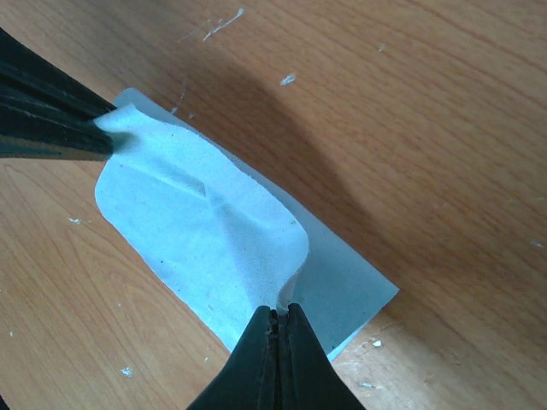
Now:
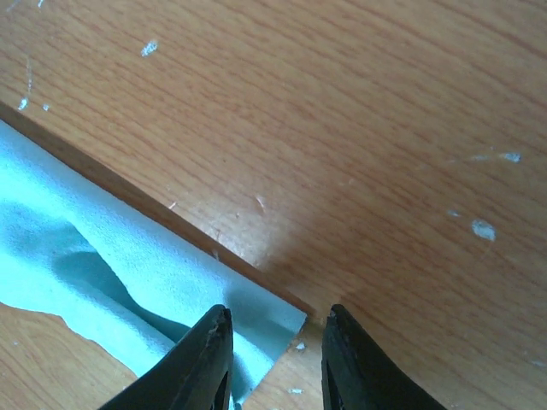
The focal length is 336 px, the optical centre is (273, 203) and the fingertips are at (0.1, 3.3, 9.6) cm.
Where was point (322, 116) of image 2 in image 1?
[427, 149]
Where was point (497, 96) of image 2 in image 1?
out of view
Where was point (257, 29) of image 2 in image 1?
[382, 75]
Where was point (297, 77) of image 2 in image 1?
[410, 115]
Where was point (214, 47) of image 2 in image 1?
[342, 85]
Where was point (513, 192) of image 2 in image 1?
out of view
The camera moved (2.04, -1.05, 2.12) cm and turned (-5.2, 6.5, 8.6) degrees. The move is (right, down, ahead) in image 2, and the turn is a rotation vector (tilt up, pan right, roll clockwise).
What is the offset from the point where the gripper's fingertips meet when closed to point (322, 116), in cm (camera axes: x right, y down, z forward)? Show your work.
Same point in image 1: (427, 149)
Lens distortion: small
Without the rotation = (427, 149) rotated by (5.2, -6.5, -8.6) degrees = (374, 101)
Shift in x = 374 - 322 = 52 px
Pixels from centre = 374 - 273 = 101 px
Depth = (focal length * move right - pixels from centre * move ahead) / shift = (336 * 2.04 - 101 * 2.12) / 52 = (685.44 - 214.12) / 52 = 471.32 / 52 = 9.1 cm
Right of the camera = (x - centre x) * depth / focal length = (322 - 273) * 9.1 / 336 = 1.3 cm
Down from the camera = (y - centre y) * depth / focal length = (116 - 203) * 9.1 / 336 = -2.4 cm
From the fingertips = (right, down, depth) - fingertips = (1.3, -2.4, 9.1) - (0.1, 3.3, 9.6) = (1.2, -5.7, -0.5) cm
Between the fingers? no
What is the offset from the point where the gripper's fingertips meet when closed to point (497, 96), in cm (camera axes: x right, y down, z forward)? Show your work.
Same point in image 1: out of view, so can't triangulate
Estimated depth: about 7.6 cm
Right of the camera = (x - centre x) * depth / focal length = (497 - 273) * 7.6 / 336 = 5.1 cm
Down from the camera = (y - centre y) * depth / focal length = (96 - 203) * 7.6 / 336 = -2.4 cm
From the fingertips = (right, down, depth) - fingertips = (5.1, -2.4, 7.6) - (0.1, 3.3, 9.6) = (5.0, -5.7, -2.0) cm
Between the fingers? no
